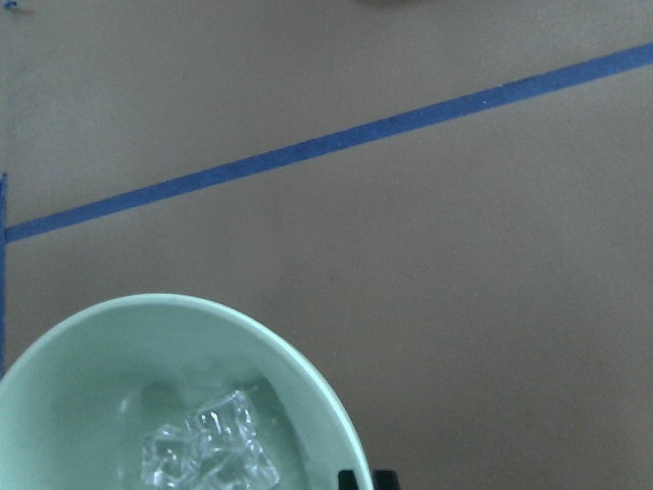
Input: Check: the point at x=314, y=191 nearer than 40 centimetres to camera? Return JSON.
Output: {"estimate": true}
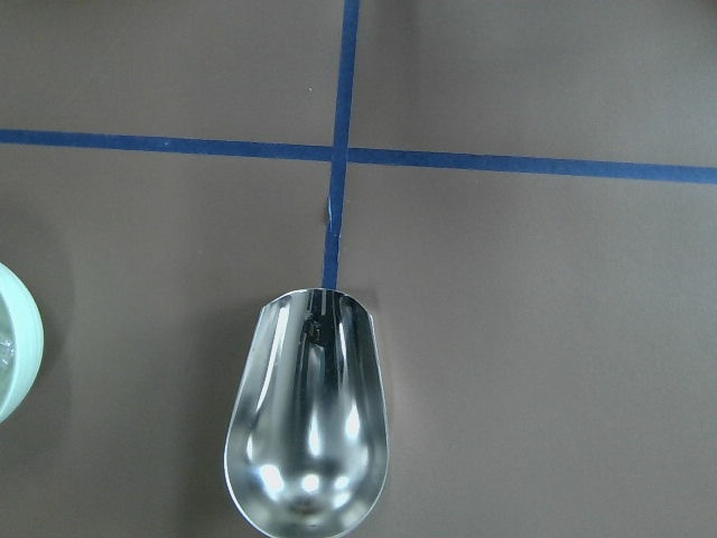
Input: Check: the point at x=561, y=460 nearer than 20 centimetres to camera? Return JSON.
Output: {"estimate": false}
